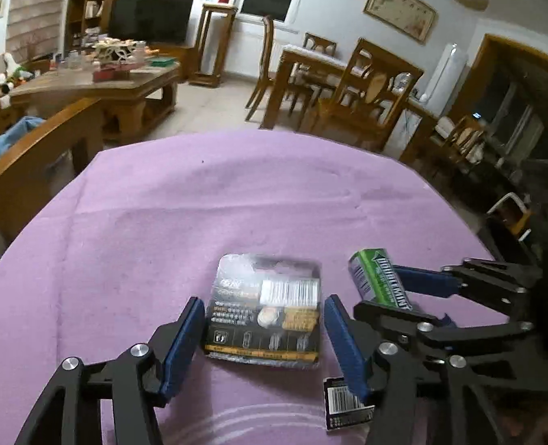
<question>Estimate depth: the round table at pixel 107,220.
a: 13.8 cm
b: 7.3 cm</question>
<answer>a</answer>
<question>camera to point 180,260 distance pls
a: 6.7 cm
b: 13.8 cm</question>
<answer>b</answer>
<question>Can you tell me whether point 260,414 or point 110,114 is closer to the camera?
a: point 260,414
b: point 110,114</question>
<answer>a</answer>
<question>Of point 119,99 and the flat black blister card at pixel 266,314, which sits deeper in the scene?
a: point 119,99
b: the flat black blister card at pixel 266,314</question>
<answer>a</answer>
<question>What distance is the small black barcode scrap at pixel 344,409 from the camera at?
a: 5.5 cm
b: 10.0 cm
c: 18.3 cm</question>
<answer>b</answer>
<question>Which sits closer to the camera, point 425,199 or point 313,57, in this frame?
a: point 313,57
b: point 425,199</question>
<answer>b</answer>
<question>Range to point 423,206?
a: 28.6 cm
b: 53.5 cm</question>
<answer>a</answer>
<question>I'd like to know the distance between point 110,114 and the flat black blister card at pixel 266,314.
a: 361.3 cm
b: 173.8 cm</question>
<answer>b</answer>
